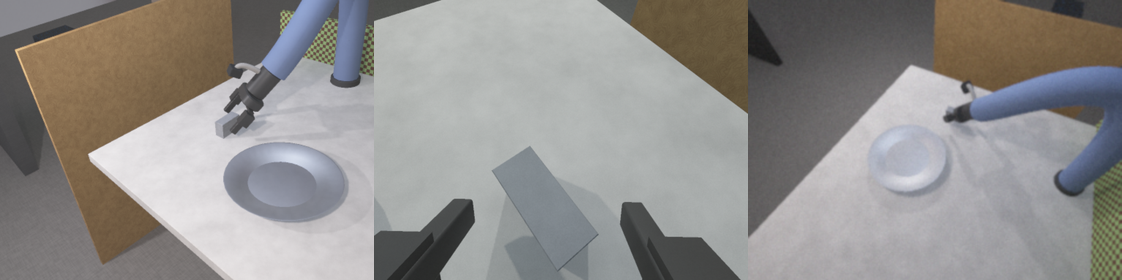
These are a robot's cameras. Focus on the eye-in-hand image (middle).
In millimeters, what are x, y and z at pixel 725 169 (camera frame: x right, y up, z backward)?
(146, -26, -175)

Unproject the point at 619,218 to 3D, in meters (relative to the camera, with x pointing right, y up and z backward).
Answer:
(0.046, -0.062, -0.154)

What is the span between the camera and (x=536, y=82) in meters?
0.219

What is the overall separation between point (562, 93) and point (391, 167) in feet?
0.554

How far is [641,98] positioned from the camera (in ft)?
0.691

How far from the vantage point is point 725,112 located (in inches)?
8.05

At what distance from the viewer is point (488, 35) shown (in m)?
0.255

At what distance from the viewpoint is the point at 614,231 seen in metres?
0.149

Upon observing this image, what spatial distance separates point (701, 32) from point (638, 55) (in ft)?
1.135

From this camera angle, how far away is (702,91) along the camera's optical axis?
217mm

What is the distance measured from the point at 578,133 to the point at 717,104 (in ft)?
0.505

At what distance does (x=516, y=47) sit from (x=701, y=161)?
0.770 ft

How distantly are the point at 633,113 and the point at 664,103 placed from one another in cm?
3.8

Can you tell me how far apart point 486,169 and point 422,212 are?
5.6 cm

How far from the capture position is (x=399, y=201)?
158 mm

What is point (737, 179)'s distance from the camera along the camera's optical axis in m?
0.170

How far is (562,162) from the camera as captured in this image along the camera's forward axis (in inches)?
6.91

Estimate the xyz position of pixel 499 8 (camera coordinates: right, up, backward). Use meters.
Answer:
(-0.085, 0.183, -0.282)
